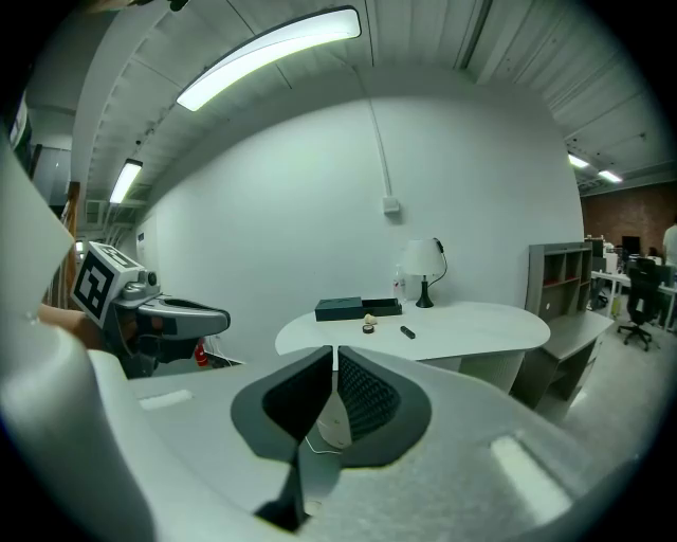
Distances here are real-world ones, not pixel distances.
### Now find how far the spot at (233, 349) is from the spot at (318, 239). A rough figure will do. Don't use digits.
one hundred thirty-eight centimetres

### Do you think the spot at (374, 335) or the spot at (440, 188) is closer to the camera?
the spot at (374, 335)

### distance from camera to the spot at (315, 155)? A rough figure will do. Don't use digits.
ninety-five centimetres

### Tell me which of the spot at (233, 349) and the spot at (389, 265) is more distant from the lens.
the spot at (233, 349)

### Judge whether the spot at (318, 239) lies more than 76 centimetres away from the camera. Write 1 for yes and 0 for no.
1

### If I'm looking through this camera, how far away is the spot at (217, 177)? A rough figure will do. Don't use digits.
one hundred sixteen centimetres

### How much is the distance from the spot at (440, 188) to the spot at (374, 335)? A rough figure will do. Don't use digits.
ninety-one centimetres

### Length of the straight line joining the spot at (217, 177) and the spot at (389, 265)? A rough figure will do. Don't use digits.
one hundred sixty-six centimetres

